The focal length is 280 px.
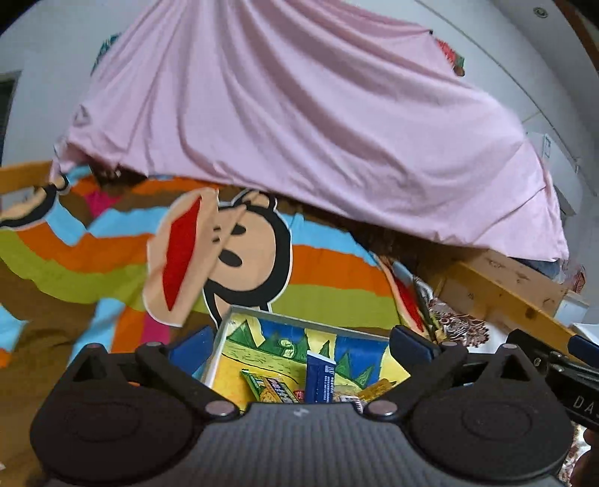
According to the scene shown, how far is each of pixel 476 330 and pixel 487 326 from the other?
28 millimetres

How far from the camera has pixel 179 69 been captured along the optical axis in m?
0.600

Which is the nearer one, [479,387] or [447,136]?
[479,387]

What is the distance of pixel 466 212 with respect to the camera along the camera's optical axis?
633mm

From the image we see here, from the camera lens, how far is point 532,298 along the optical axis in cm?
46.9

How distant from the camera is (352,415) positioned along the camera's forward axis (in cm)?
5.9

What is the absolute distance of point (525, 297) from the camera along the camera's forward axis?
0.490 meters

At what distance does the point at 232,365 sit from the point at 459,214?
63.9cm

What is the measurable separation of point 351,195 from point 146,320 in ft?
1.657

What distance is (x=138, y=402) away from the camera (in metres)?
0.056

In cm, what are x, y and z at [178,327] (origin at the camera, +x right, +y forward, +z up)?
(-15.6, 31.8, -8.5)

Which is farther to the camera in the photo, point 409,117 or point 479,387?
point 409,117

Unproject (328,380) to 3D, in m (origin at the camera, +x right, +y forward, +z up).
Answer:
(0.033, 0.328, -0.153)

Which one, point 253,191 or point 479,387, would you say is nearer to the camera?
point 479,387

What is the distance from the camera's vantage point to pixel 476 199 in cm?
62.6

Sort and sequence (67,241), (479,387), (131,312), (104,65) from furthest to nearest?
(104,65), (67,241), (131,312), (479,387)

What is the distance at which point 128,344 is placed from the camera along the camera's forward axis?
10.78 inches

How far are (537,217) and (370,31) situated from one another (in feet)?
2.840

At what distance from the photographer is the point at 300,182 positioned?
24.71 inches

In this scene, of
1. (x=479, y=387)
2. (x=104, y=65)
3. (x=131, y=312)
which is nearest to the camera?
(x=479, y=387)

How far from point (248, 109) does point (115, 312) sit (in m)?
0.574

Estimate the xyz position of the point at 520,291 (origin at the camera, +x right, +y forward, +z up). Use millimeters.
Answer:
(519, 505, -74)

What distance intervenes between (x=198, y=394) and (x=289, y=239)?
495 mm
